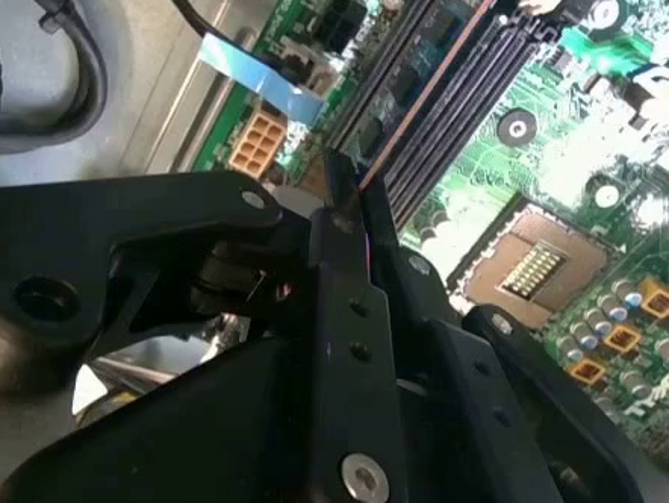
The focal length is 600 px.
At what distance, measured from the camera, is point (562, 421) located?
9.9 centimetres

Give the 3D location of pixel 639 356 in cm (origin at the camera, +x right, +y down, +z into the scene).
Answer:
(11.6, 4.0, 23.3)

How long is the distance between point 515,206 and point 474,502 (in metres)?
0.137

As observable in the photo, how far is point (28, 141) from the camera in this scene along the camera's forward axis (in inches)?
7.17

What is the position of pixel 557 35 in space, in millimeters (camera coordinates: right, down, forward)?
(57, -55, 151)

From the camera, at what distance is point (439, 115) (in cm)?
17.2

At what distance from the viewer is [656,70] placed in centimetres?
16.0

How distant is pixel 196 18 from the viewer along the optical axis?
15.2 cm

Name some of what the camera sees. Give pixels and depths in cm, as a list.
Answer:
- ram (430, 90): 16.6 cm
- processor socket (539, 271): 20.8 cm

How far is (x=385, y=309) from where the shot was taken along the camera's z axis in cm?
9.8

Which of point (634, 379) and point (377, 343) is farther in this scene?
point (634, 379)

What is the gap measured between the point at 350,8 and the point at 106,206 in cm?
9.3

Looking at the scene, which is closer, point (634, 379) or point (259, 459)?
point (259, 459)

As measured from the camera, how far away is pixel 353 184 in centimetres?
14.5

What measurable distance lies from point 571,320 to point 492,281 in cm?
3.7

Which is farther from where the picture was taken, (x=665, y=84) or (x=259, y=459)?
(x=665, y=84)

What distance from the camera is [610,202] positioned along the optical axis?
19.1 cm
